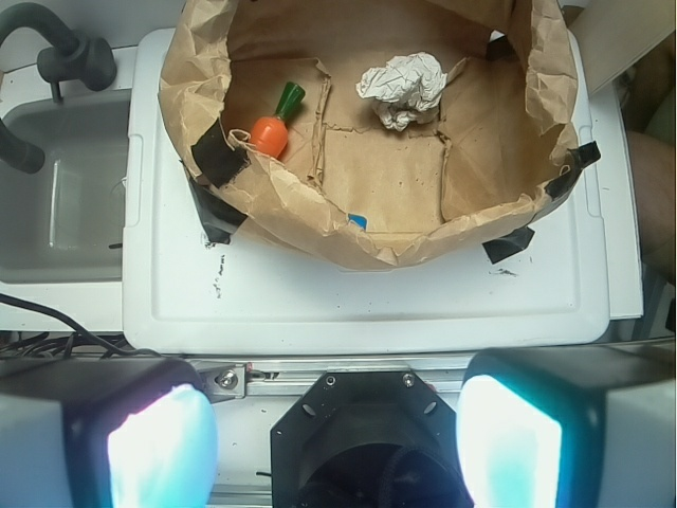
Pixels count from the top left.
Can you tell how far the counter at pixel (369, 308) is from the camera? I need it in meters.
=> 0.288 m
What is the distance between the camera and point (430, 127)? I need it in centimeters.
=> 29.6 cm
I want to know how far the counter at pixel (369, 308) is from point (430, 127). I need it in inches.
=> 6.4 in
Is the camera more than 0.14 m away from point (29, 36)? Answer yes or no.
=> Yes
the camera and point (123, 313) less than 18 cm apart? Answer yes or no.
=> No
